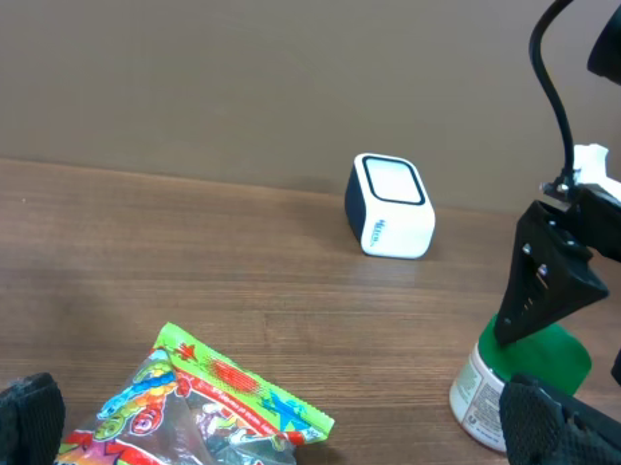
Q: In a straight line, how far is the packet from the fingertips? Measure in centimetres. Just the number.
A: 19.2
